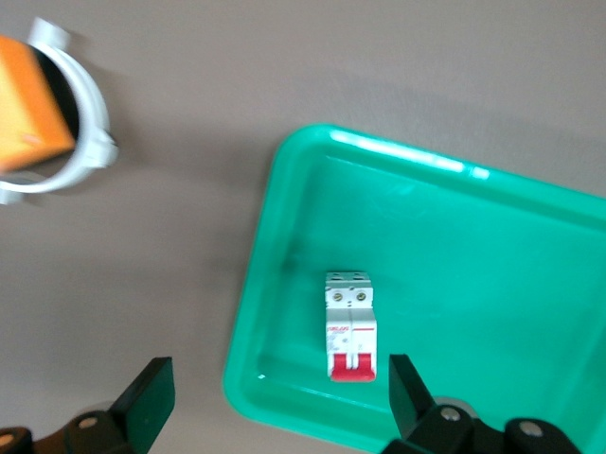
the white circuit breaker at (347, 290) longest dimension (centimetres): 8
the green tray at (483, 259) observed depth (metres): 0.30
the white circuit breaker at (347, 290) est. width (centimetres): 3
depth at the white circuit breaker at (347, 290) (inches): 11
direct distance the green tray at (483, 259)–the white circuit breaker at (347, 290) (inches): 5
